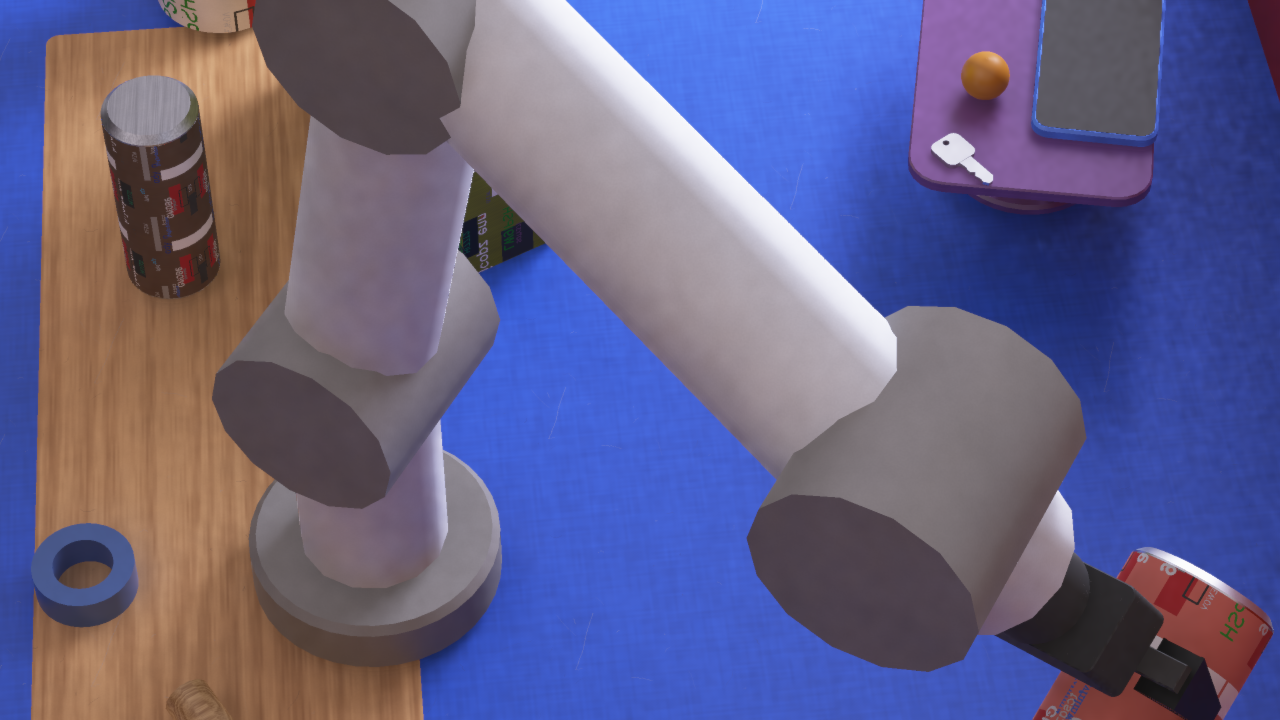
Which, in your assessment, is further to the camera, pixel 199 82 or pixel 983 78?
pixel 199 82

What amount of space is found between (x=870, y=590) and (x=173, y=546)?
1.933ft

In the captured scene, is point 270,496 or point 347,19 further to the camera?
point 270,496

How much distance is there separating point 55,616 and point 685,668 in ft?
1.087

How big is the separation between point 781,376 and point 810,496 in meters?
0.060

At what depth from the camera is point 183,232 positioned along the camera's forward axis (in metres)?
1.897

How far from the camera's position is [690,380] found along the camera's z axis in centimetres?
139.1

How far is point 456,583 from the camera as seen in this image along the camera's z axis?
1.770m

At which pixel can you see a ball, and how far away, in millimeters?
(985, 75), 1901 millimeters

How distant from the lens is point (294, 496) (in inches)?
71.11

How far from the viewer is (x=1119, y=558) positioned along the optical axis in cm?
182.4

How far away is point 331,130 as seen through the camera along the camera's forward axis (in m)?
1.468

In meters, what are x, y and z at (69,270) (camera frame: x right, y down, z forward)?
(-0.326, -0.051, 1.955)

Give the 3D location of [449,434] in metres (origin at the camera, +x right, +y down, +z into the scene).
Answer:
(-0.105, 0.041, 1.878)

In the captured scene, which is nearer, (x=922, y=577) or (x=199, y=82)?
(x=922, y=577)

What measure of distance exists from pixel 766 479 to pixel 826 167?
23.5cm

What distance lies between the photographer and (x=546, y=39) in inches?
55.46

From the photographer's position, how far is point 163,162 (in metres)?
1.851
